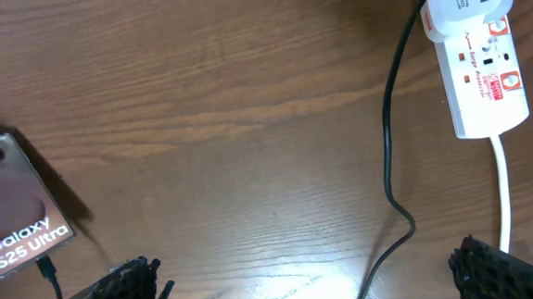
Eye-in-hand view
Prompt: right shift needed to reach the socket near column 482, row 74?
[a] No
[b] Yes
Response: [b]

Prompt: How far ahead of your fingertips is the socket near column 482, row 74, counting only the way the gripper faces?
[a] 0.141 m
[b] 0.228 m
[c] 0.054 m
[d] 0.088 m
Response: [b]

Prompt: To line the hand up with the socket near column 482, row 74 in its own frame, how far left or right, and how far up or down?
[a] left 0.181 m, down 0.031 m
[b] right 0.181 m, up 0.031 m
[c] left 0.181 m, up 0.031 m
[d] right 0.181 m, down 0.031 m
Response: [b]

